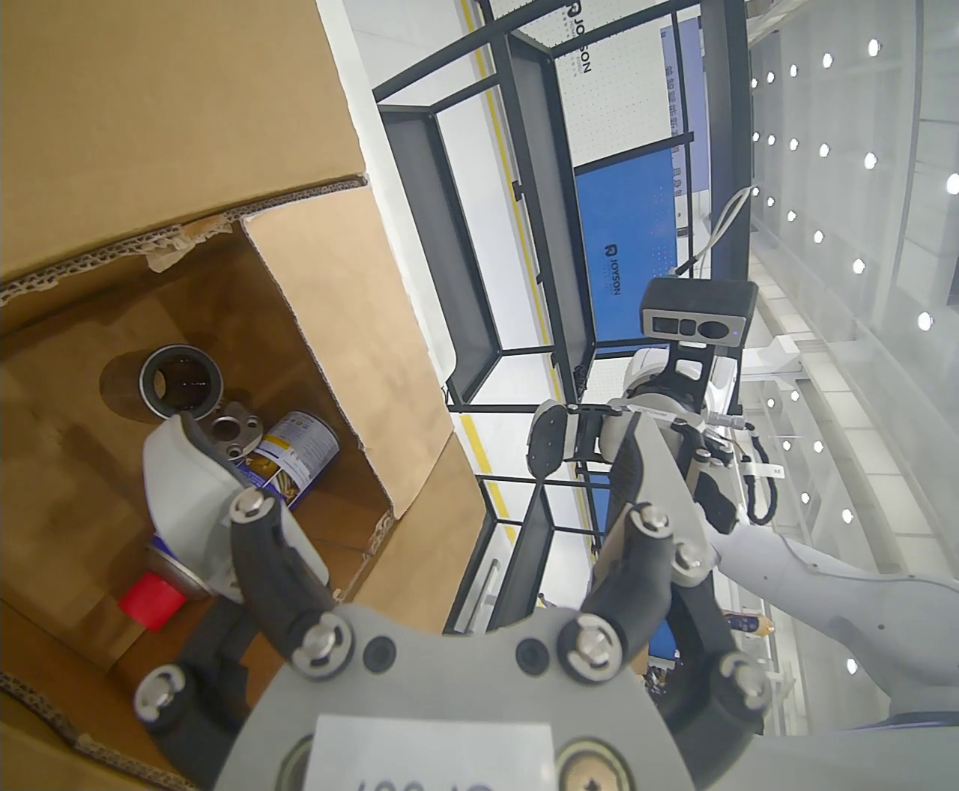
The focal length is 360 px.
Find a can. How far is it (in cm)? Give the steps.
Position in the image: (301, 446)
Endpoints: (266, 433), (317, 477)
Span in pixels = √((317 − 266)² + (477 − 433)²) = 67 px
Real span ≈ 5.8 cm
Distance from the camera = focal length × real span / span in pixels = 360 × 5.8 / 67 = 31.2 cm
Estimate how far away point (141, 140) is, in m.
0.131
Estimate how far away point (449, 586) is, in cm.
33.4
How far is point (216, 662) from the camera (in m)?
0.076
